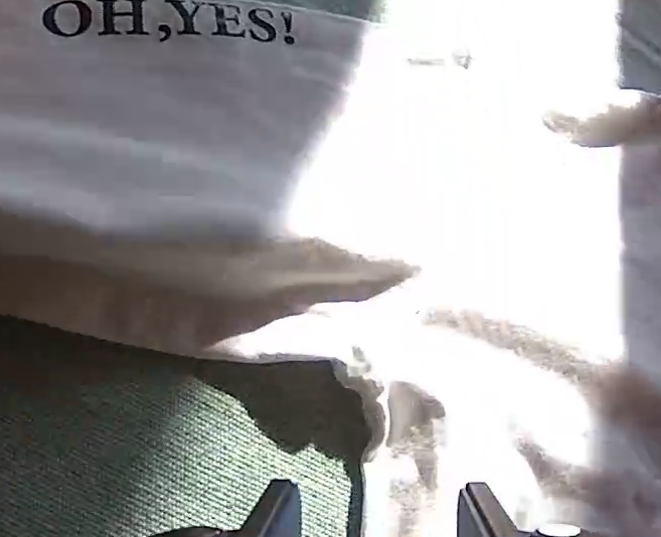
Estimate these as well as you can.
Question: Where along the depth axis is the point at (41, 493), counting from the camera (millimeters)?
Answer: It's about 165 mm away.

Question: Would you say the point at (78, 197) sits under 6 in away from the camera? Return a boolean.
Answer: false

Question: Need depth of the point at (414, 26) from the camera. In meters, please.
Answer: Somewhere near 0.299 m.

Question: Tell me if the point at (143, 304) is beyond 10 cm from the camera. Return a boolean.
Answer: true

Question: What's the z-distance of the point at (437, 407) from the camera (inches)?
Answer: 8.6 in.

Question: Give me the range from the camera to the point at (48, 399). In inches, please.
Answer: Looks like 6.9 in.

